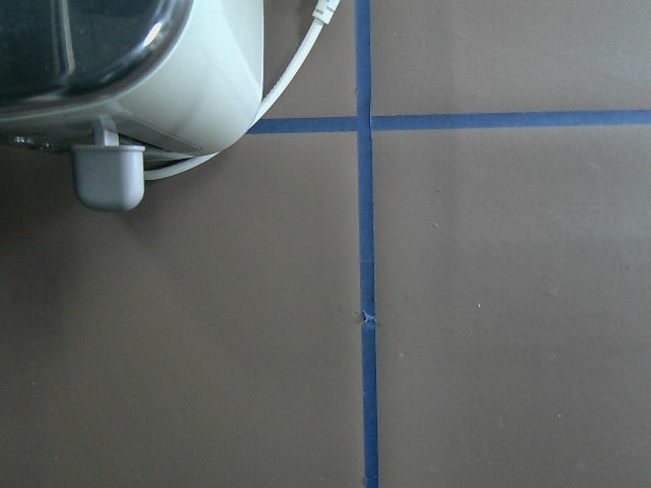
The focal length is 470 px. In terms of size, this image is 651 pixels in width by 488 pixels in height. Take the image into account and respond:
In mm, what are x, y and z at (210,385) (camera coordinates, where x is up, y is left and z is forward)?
(-98, 82, 334)

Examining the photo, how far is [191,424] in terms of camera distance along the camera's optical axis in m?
0.336

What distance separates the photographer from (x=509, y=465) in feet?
1.111

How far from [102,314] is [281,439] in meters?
0.153

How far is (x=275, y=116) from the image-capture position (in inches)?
12.52

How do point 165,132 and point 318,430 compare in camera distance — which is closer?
point 165,132

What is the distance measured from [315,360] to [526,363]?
0.486 ft

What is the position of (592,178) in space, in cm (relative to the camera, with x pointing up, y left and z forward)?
(4.7, -18.1, 32.2)

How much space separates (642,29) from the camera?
31.3 cm

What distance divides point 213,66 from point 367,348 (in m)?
0.215

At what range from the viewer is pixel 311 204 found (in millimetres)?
323

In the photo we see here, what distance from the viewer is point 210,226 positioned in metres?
0.324

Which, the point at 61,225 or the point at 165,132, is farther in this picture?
the point at 61,225

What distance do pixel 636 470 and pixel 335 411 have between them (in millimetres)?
222

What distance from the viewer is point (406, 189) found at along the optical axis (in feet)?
1.058

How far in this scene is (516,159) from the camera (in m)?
0.321

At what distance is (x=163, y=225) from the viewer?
1.064 ft

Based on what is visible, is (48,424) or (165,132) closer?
(165,132)

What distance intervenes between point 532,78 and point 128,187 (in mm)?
267

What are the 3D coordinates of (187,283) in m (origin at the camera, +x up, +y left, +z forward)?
(-0.025, 0.096, 0.328)

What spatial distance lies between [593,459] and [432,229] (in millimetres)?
204
